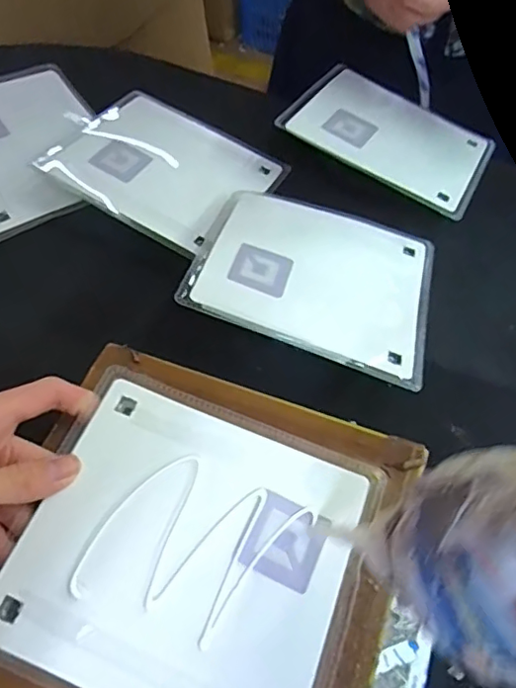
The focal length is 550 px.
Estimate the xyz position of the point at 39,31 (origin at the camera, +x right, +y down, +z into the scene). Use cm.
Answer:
(-27.4, -39.1, 69.0)

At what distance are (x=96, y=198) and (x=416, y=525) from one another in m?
0.333

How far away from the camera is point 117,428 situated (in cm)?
31.1

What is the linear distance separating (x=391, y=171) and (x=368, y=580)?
321 mm

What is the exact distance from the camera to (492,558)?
0.153 metres

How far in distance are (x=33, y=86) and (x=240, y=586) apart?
0.494 metres

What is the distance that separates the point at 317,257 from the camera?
1.359 ft

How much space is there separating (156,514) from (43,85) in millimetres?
444

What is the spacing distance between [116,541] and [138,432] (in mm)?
60

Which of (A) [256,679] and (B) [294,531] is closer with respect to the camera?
(A) [256,679]

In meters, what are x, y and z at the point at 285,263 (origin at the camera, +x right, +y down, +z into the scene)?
(0.020, -0.058, 0.400)

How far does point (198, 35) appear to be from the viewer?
85.3 centimetres

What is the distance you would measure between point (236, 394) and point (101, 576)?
0.409 feet

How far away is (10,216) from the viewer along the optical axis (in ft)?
1.511

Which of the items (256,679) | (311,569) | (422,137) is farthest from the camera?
(422,137)

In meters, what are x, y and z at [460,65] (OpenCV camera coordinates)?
(0.208, -0.286, 0.567)

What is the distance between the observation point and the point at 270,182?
1.622 feet

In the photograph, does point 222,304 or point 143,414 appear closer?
point 143,414

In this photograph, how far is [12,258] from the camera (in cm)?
46.4

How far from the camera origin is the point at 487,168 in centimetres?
48.9

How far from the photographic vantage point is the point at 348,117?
488mm

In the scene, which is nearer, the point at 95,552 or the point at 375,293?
the point at 95,552

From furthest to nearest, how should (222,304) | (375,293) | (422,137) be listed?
(422,137) > (375,293) > (222,304)
